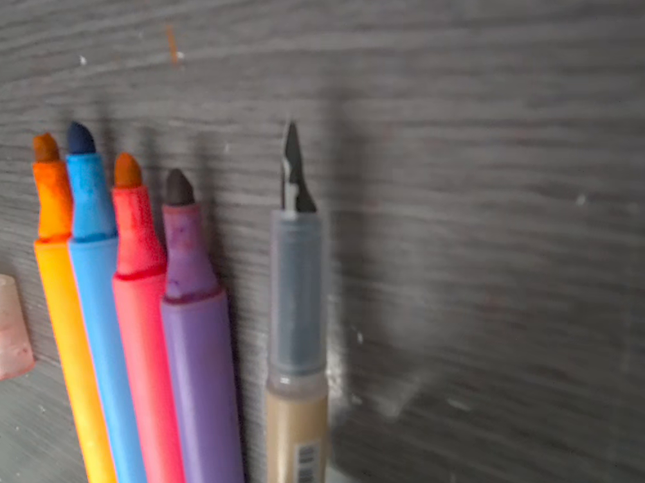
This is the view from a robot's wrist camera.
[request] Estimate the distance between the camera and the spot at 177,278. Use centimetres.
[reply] about 9.2 centimetres
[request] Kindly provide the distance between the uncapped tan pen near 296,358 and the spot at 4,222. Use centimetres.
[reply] about 13.4 centimetres
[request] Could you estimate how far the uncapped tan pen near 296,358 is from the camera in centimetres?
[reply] about 7.2 centimetres
